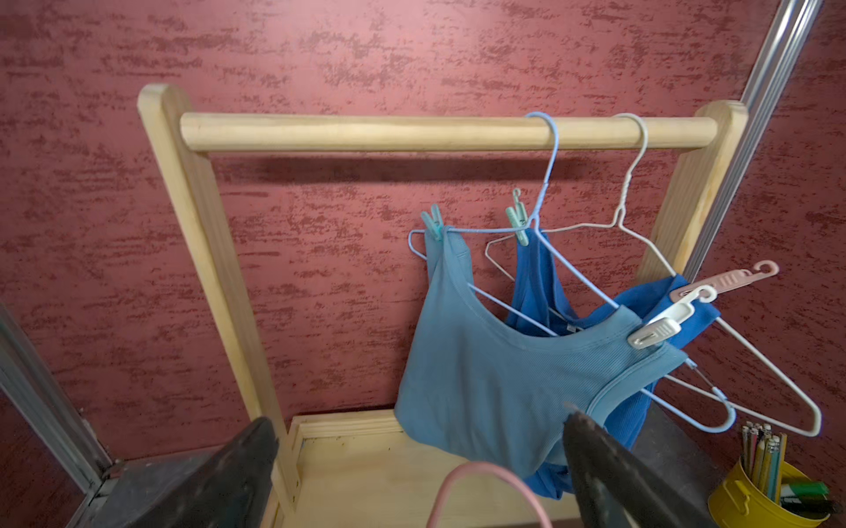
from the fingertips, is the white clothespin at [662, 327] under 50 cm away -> Yep
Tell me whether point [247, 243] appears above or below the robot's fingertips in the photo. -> Above
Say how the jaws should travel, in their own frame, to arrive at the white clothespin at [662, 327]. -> 20.1 cm right, then 6.8 cm down, then 13.4 cm forward
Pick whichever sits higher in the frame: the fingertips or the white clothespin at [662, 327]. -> The white clothespin at [662, 327]
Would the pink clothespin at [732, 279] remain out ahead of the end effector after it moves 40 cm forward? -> Nope
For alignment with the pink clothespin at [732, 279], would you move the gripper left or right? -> right
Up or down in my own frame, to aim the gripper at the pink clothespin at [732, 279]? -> Down
